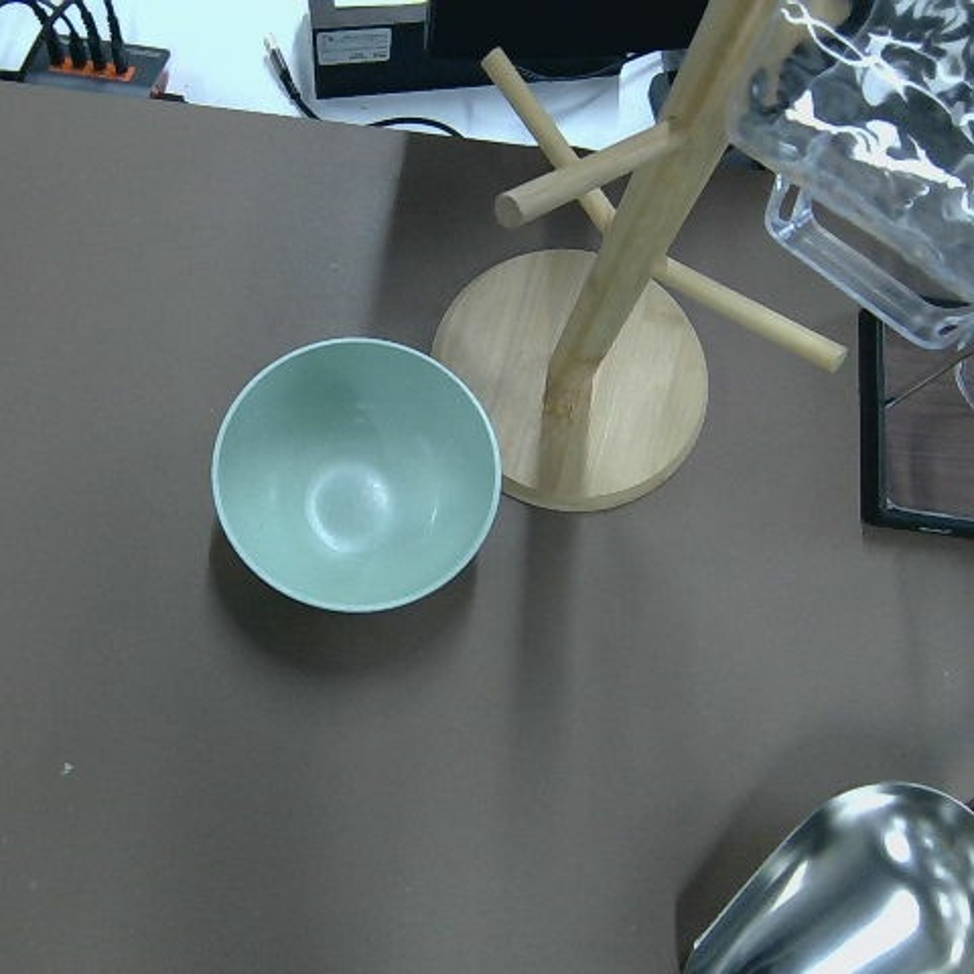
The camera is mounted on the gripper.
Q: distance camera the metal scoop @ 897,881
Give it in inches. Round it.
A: 17 inches
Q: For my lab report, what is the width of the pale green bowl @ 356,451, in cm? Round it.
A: 13 centimetres
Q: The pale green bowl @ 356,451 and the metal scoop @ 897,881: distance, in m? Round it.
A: 0.32 metres
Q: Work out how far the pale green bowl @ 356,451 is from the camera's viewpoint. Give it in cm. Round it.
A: 49 centimetres
